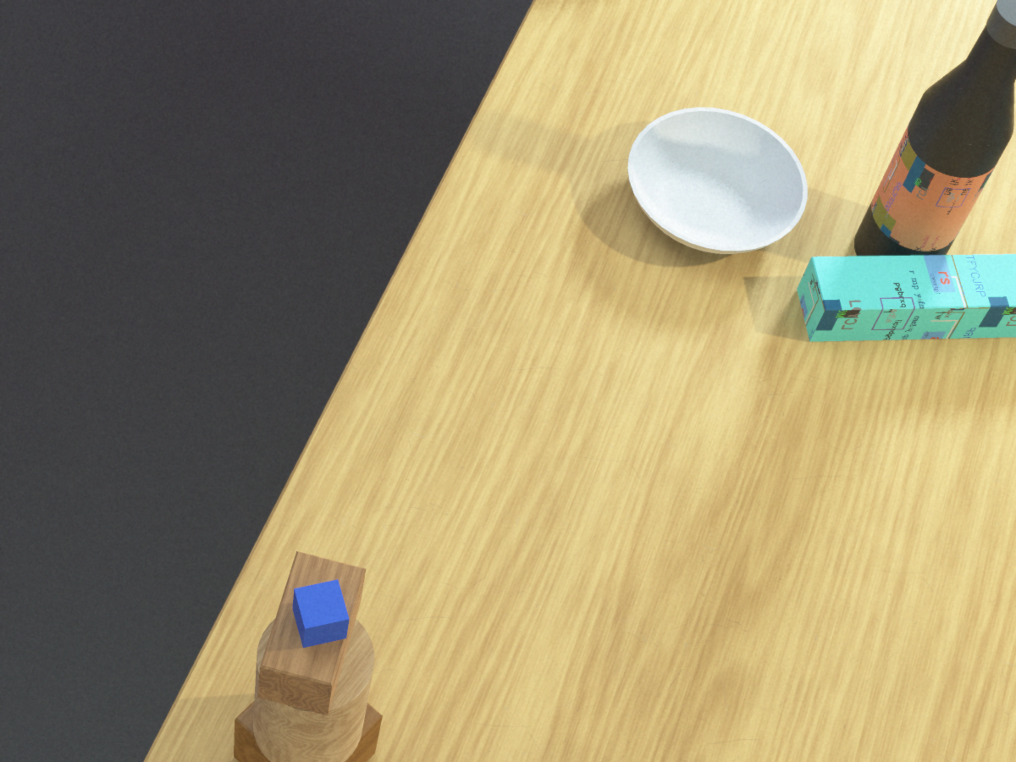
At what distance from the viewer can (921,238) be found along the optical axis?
1.194 metres

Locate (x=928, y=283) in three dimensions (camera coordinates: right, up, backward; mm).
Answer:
(271, 63, -1194)

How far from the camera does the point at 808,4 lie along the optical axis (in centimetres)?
137.2

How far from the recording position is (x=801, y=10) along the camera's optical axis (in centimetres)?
136.7

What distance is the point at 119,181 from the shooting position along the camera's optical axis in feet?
7.746

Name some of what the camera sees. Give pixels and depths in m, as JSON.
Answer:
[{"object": "block", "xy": [315, 664], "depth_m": 0.848}, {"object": "cube", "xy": [320, 613], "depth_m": 0.839}]

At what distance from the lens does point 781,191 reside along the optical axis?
1.249 meters

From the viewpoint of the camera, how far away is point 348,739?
923 mm

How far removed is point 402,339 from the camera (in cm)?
116.0

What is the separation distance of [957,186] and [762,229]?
0.463 feet

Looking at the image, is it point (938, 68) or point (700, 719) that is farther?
point (938, 68)

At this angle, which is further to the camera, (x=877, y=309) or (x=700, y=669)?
(x=877, y=309)

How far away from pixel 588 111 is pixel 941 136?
26.6 cm

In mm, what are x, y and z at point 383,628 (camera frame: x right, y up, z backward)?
(-71, -140, -1051)

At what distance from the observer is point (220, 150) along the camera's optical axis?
2.411 meters

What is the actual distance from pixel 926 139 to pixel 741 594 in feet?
0.988

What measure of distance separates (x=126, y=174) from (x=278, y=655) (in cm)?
161.6

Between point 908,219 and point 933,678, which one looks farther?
point 908,219
